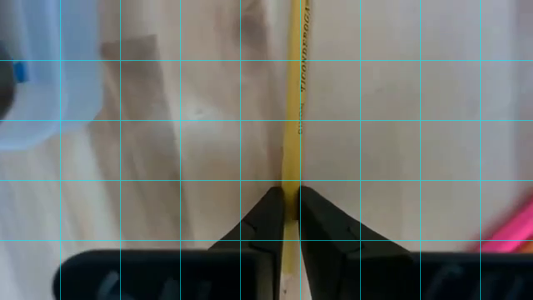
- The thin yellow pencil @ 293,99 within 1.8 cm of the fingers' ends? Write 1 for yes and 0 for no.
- 0
